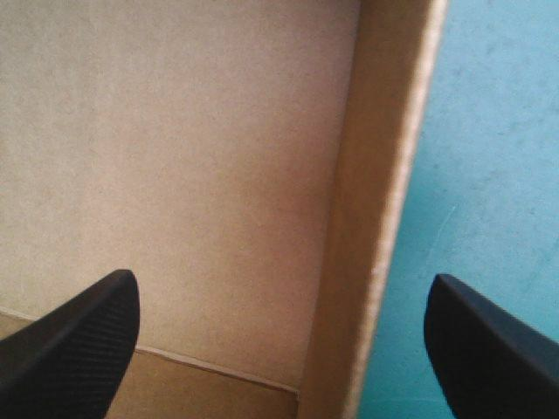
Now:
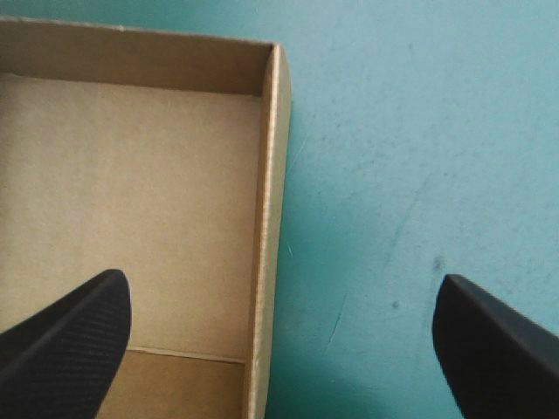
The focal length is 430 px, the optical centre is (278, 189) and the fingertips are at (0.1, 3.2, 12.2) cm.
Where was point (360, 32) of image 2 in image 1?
out of view
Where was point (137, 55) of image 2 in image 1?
out of view
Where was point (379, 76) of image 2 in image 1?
out of view
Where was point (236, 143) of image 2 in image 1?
[306, 72]
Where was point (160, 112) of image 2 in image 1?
[188, 8]
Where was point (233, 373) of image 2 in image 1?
[281, 403]
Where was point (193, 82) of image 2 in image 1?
out of view
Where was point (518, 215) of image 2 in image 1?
out of view
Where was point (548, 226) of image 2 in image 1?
out of view
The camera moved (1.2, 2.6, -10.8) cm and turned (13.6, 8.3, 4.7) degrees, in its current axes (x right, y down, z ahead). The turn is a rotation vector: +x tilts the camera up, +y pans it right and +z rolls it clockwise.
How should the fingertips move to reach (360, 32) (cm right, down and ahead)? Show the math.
In image 1: out of view, so can't triangulate
Depth: about 28.8 cm
Right of the camera = (x - centre x) * depth / focal length = (360 - 278) * 28.8 / 430 = 5.5 cm
Down from the camera = (y - centre y) * depth / focal length = (32 - 189) * 28.8 / 430 = -10.5 cm
Offset = (right, down, depth) - fingertips = (5.5, -10.5, 28.8) - (0.1, 3.2, 12.2) = (5.4, -13.7, 16.6) cm
Between the fingers? no
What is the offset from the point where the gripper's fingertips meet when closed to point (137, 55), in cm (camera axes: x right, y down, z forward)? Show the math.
In image 1: out of view, so can't triangulate
Depth: about 22.7 cm
Right of the camera: about -7.3 cm
Down from the camera: about -7.0 cm
Offset = (right, down, depth) - fingertips = (-7.3, -7.0, 22.7) - (0.1, 3.2, 12.2) = (-7.4, -10.2, 10.5) cm
Between the fingers? no
